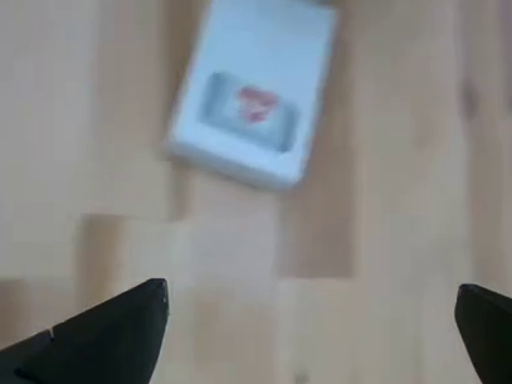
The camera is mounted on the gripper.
what's the forward distance to the white box at (243,125) from the fingertips along the approach axis
(in centimetres) Tell me briefly.
The white box at (243,125): 8 centimeters.
What is the up/down distance the TCP must travel in the tool frame to align with the white box at (243,125)? (in centimetres) Tell me briefly.
Just 4 centimeters up.
Gripper needs to go left or right to reach the white box at (243,125)? Tell me briefly.
Looks like left.
